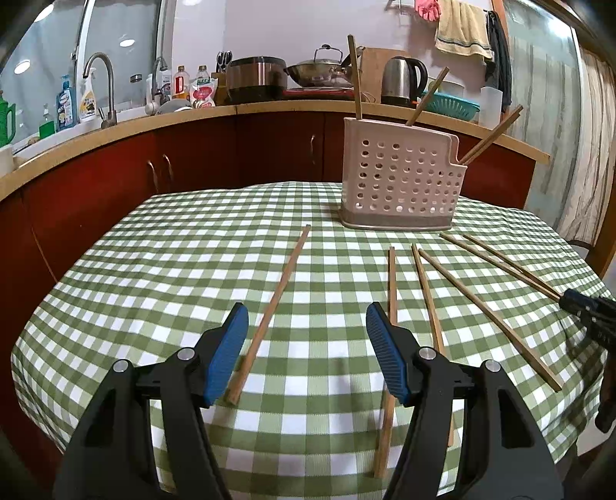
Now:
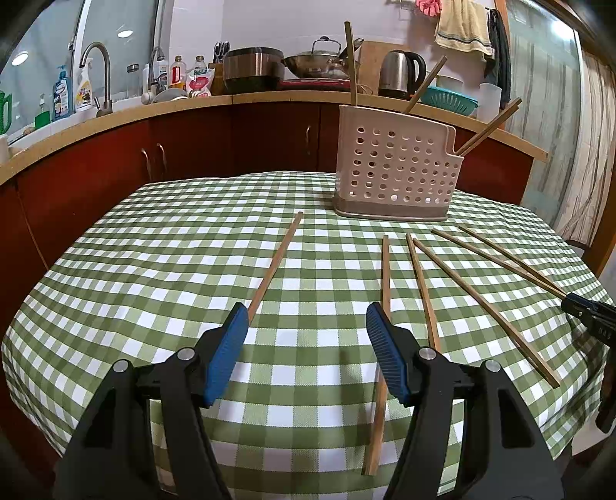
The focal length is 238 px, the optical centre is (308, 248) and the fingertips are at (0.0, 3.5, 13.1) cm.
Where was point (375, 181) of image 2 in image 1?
[381, 193]
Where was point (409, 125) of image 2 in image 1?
[413, 137]
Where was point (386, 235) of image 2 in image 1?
[392, 246]
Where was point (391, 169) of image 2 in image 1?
[396, 180]
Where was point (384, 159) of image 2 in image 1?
[389, 171]
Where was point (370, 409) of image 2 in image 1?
[378, 416]
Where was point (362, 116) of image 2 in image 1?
[366, 129]
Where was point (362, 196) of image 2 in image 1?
[368, 208]
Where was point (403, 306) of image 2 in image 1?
[409, 317]
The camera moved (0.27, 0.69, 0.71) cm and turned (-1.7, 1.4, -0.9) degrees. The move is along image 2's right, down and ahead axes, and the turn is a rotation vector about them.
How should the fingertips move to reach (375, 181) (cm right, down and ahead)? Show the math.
In image 1: (381, 193)
Lens distortion: small
Corrected for the turn = (381, 193) rotated by (1.7, -1.4, 0.9) degrees = (376, 187)
Disparity in y = 187 - 181 = 6 px, too small to triangulate
Estimated depth ~ 28.6 cm
Right of the camera ~ 8.6 cm
Down from the camera ~ -8.5 cm
Offset = (right, down, depth) - fingertips = (8.6, -8.5, 28.6) - (0.0, 3.5, 13.1) = (8.6, -12.0, 15.5) cm
Would the fingertips close on that exact spot? no
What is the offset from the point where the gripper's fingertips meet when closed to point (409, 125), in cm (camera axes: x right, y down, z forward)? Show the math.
In image 1: (413, 137)
Lens distortion: too large to triangulate
Estimated depth ~ 23.9 cm
Right of the camera ~ 12.1 cm
Down from the camera ~ -14.8 cm
Offset = (right, down, depth) - fingertips = (12.1, -14.8, 23.9) - (0.0, 3.5, 13.1) = (12.1, -18.3, 10.8) cm
Would the fingertips close on that exact spot? no
